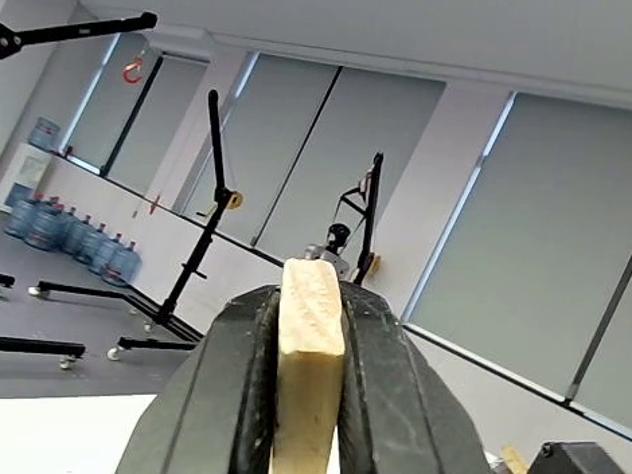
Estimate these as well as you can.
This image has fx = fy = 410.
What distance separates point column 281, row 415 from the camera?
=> Approximately 7.5 centimeters.
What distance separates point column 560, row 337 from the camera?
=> Approximately 226.5 centimeters.
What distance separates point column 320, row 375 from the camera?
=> Approximately 7.3 centimeters.
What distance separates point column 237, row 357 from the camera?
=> Approximately 6.7 centimeters.
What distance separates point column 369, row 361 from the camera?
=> Approximately 6.7 centimeters.
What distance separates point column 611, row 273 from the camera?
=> Approximately 226.8 centimeters.
